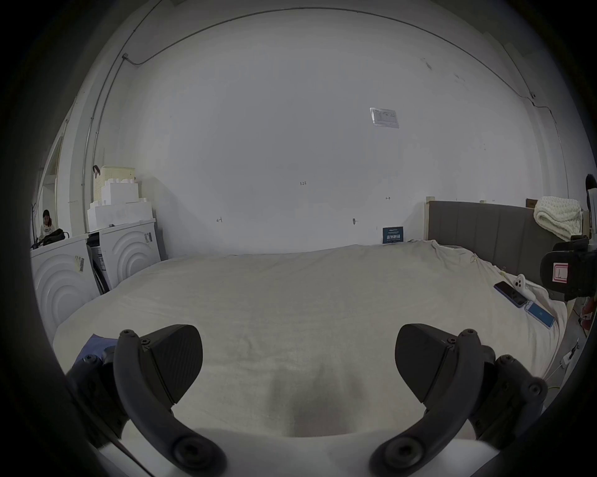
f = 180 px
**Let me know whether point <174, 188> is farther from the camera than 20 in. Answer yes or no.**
Yes.

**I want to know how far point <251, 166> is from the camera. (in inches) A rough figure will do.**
Around 45 in.

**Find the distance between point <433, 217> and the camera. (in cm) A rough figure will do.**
Around 100 cm.

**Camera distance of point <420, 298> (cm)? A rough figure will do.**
Around 47 cm.

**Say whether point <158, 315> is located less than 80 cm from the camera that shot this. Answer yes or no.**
Yes.

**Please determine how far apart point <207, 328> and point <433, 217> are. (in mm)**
Around 1399 mm.

